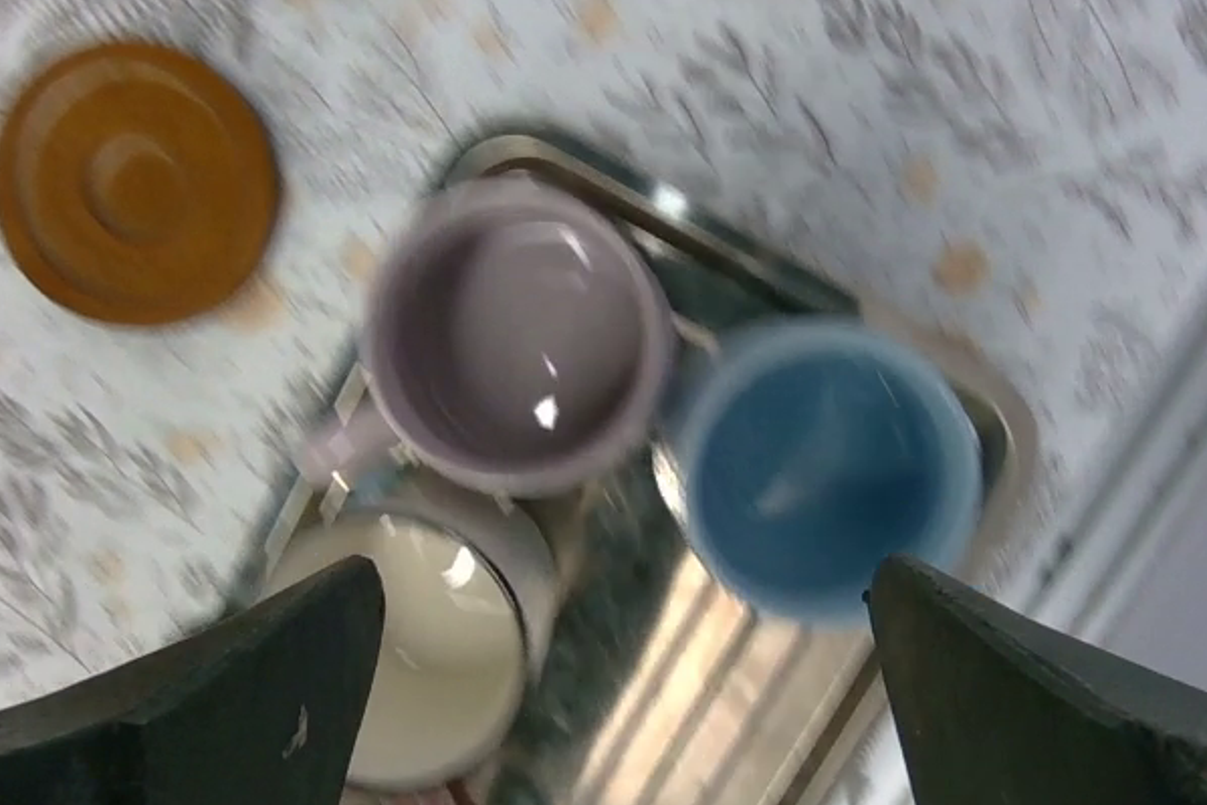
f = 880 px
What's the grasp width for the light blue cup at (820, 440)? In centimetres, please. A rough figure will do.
~9 cm
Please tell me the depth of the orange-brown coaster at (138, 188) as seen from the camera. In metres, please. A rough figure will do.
~0.34 m
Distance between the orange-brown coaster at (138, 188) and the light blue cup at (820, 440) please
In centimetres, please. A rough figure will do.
~28 cm
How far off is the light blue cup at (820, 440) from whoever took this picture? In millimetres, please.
~347 mm
